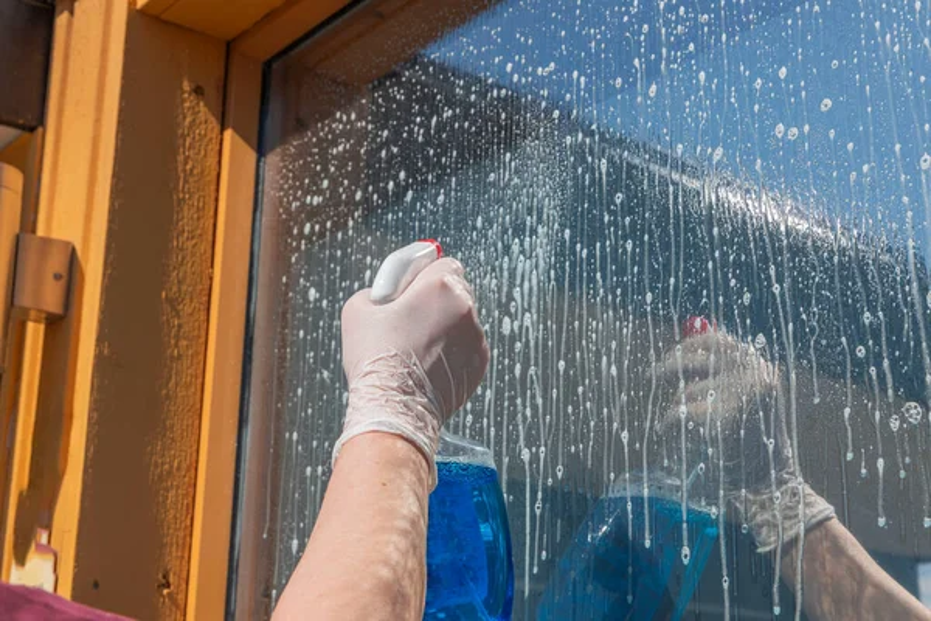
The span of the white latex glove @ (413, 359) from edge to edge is 0.1 m.
